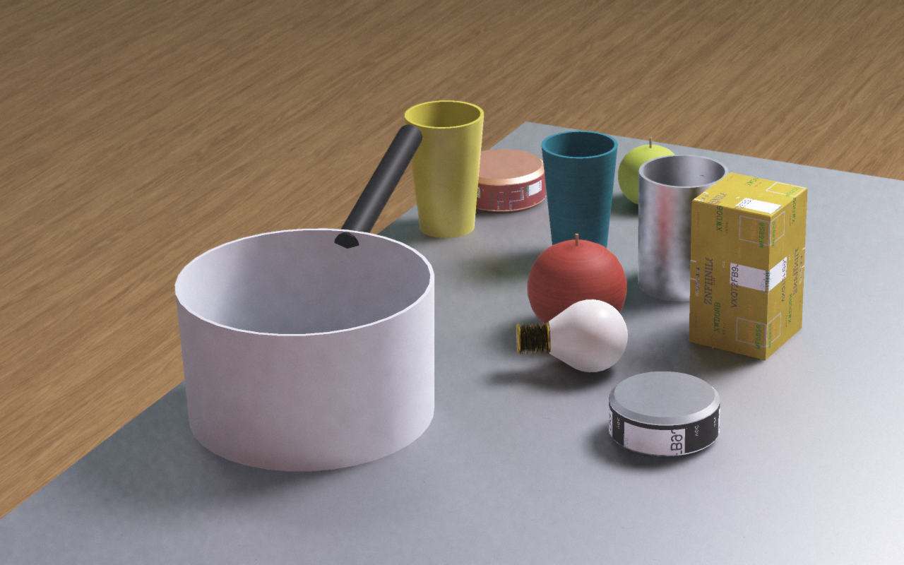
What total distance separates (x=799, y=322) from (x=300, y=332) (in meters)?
0.416

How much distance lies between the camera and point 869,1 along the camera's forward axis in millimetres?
4996

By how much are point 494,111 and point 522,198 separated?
220.6 centimetres

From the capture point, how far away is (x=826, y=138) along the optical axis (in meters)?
4.292

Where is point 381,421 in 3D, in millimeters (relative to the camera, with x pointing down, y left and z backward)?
(105, 54, -1823)

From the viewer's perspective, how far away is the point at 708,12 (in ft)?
16.263

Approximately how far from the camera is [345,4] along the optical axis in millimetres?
5059

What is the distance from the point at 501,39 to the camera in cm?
483.2

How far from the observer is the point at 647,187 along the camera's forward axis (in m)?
2.054

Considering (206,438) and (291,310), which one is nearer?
(206,438)

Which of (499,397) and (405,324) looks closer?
(405,324)

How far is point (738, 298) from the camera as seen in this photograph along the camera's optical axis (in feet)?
6.443

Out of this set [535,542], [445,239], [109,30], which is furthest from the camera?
[109,30]

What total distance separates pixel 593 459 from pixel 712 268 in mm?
228

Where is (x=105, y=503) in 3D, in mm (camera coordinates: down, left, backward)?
(164, 256, -1782)

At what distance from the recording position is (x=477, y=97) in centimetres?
452.9

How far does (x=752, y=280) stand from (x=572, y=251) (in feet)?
0.500
